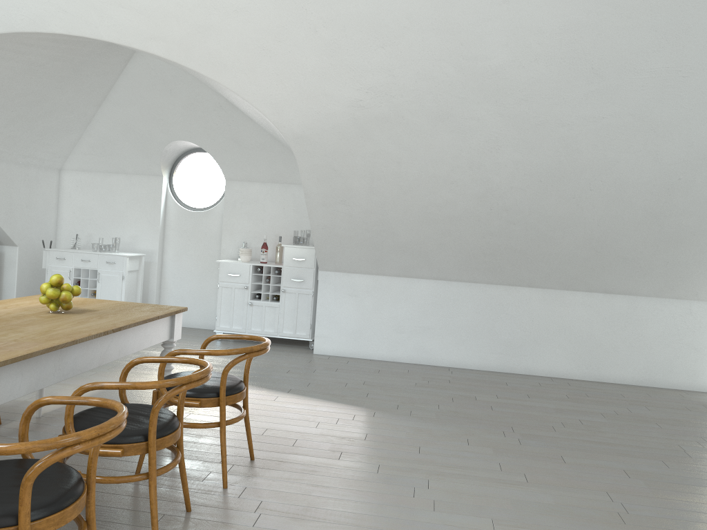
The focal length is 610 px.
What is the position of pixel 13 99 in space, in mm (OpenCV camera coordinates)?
(-3319, -1442, 5974)

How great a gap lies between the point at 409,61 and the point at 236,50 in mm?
1233

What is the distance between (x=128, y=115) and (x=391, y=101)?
372cm

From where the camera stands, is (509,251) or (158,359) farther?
(509,251)

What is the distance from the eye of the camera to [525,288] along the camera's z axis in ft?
20.8

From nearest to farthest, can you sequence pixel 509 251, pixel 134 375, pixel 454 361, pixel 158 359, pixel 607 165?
1. pixel 158 359
2. pixel 607 165
3. pixel 134 375
4. pixel 509 251
5. pixel 454 361

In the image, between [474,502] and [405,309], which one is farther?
[405,309]

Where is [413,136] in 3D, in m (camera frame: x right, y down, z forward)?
(0.48, -0.87, 4.82)

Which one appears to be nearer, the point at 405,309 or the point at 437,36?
the point at 437,36

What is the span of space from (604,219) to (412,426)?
98.8 inches

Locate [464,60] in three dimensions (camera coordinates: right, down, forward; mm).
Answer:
(756, -1271, 4176)

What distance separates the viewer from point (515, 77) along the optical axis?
4236mm

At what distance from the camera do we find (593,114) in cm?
441

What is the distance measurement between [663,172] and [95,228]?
6410 mm

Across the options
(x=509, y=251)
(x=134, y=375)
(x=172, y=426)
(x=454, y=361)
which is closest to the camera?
(x=172, y=426)

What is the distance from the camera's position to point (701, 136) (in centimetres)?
444

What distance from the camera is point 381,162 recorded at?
16.8 feet

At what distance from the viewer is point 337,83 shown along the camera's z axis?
14.7 feet

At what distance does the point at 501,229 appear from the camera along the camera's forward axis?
5.62 meters

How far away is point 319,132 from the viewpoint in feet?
16.2

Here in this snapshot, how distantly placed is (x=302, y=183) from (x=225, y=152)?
205cm

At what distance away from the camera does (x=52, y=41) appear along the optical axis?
16.8ft

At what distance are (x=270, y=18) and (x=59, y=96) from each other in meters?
3.30
